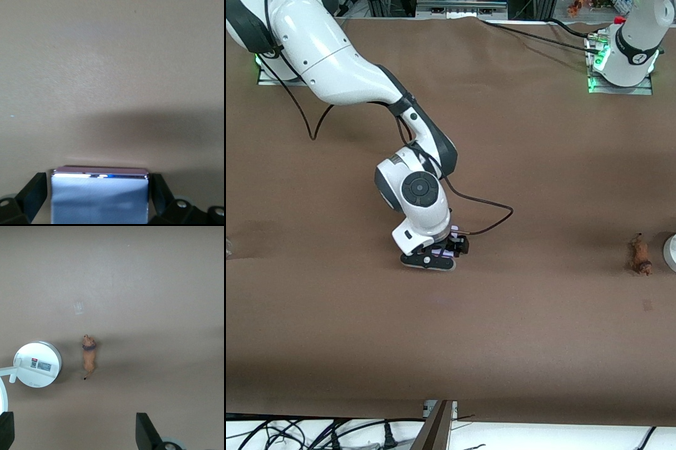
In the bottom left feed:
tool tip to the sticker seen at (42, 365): 0.38 m
